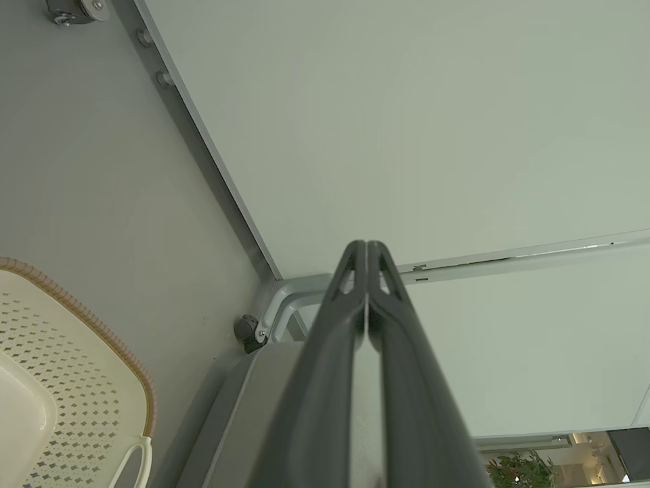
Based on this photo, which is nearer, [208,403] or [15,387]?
[15,387]

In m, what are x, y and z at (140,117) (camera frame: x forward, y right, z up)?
(0.694, -0.370, 0.255)

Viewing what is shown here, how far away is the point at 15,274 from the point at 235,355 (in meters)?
0.61

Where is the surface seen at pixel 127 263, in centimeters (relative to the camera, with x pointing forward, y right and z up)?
(62.8, -35.2, -3.5)

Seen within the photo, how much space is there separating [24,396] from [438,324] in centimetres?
94.2

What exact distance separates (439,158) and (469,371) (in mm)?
823

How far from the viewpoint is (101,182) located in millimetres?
599

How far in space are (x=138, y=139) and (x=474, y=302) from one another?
0.94m

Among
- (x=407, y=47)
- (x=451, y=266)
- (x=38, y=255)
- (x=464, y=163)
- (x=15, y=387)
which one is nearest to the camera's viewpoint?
(x=15, y=387)

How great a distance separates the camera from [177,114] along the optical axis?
0.79m

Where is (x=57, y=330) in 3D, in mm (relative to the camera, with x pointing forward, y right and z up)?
(395, -300, -97)

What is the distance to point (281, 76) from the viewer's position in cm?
66.2

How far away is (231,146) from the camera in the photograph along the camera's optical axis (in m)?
0.77

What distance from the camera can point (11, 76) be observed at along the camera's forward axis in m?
0.48

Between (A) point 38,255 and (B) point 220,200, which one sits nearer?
(A) point 38,255

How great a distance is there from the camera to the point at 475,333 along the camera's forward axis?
3.372ft

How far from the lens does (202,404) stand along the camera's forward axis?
2.455ft

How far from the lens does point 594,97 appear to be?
56.8 centimetres

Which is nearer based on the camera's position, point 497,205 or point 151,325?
point 151,325

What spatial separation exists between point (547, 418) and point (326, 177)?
1340 millimetres

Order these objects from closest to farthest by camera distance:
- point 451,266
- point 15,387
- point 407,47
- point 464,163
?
1. point 15,387
2. point 407,47
3. point 464,163
4. point 451,266

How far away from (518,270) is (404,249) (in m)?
0.32

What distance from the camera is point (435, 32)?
0.56m
